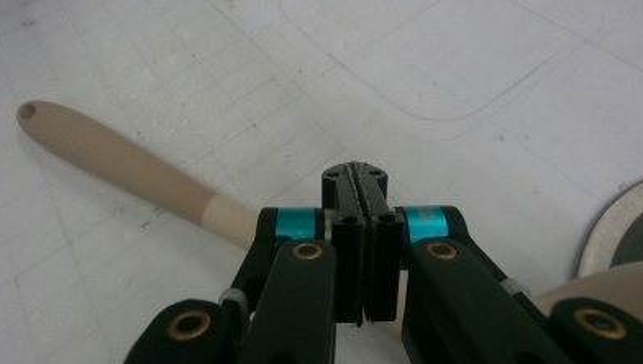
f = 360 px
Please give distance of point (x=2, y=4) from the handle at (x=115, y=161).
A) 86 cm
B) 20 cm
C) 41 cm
B
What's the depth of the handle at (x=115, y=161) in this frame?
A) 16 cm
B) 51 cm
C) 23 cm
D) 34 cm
A
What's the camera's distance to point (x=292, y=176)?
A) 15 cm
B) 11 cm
A
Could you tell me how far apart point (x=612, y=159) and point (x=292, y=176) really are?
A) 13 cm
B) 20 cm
A
